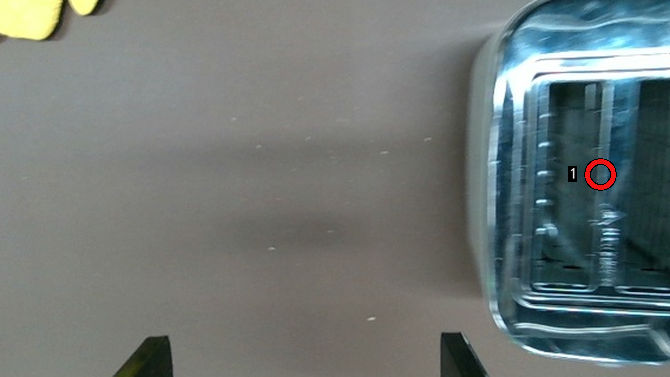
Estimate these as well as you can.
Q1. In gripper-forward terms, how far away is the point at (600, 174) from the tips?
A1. 0.134 m or so.

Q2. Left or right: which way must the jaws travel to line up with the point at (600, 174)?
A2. Right, judging by the image.

